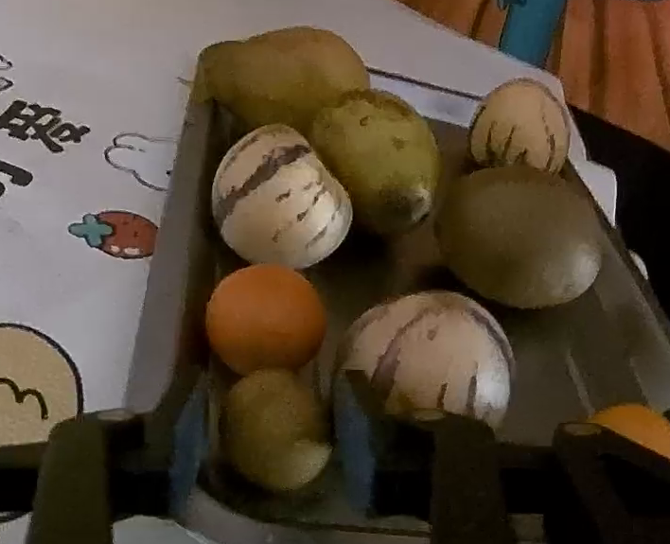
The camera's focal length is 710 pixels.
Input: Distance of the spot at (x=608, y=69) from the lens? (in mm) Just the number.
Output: 856
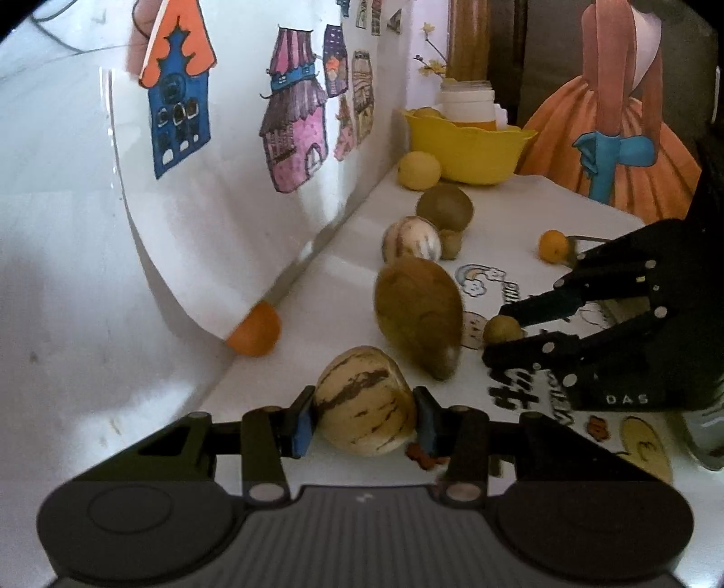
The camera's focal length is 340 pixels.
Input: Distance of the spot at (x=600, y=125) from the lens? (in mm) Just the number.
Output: 594
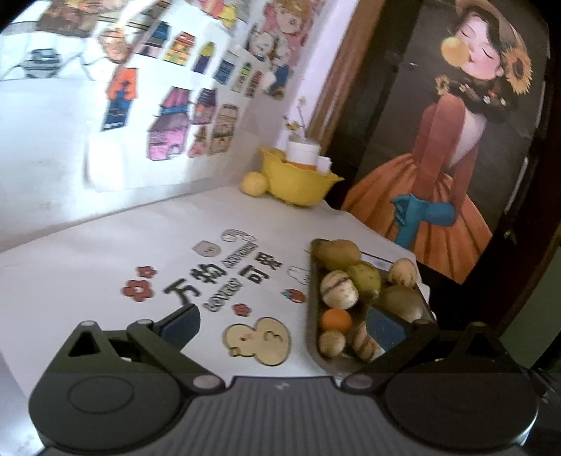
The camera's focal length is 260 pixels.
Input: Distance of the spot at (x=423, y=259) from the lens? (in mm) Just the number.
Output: 913
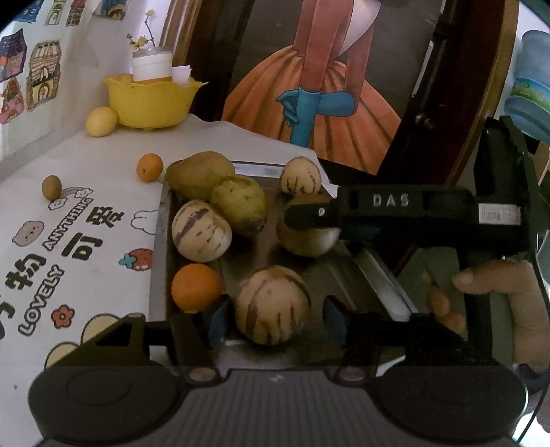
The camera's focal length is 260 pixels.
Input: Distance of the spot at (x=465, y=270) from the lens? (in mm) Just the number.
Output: 135
